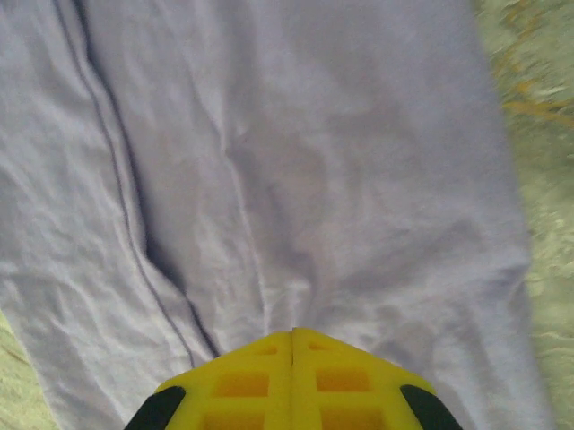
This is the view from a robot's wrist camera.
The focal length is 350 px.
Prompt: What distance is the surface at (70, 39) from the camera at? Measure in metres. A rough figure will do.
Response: 0.16m

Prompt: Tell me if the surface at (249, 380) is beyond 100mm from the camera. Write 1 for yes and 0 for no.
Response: 0

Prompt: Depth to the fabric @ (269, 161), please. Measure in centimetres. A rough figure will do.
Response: 16cm

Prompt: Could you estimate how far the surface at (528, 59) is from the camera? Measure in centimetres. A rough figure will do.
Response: 13cm

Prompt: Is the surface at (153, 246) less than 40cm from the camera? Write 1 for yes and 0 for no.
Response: 1

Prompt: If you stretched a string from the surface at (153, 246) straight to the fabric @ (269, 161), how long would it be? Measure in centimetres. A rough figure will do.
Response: 7cm

